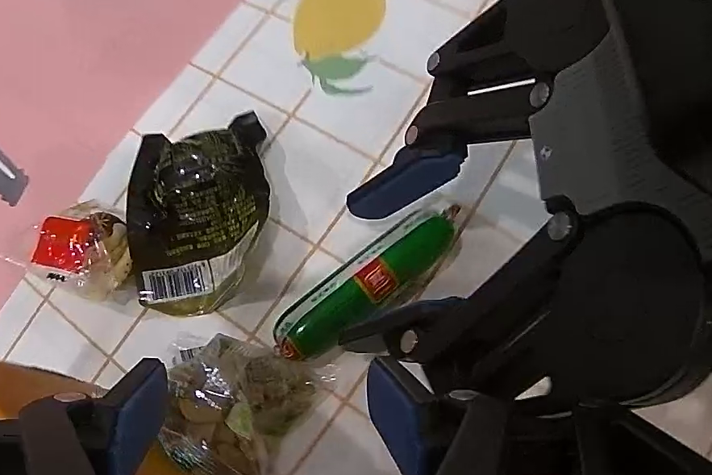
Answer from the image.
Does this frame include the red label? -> Yep
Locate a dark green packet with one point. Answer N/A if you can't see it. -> [195, 216]
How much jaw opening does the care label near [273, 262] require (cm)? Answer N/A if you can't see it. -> N/A
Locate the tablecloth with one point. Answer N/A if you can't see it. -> [71, 12]
